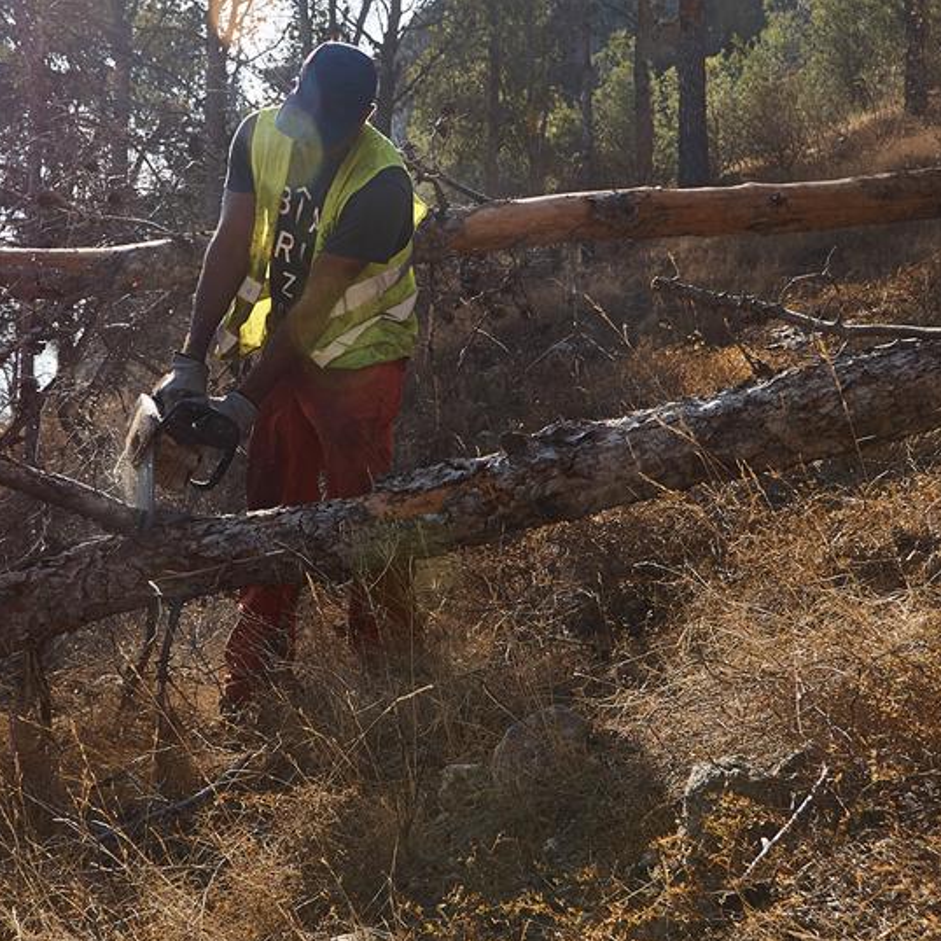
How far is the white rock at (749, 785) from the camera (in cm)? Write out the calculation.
Edge pixels: (675, 804), (822, 763)
True span: about 33.0 cm
Span in the image = sqrt((822 - 675)^2 + (804 - 763)^2) = 153 px
Focal length: about 1270 px
Depth = focal length * true span / span in the image = 1270 * 33.0 / 153 = 273.9 cm
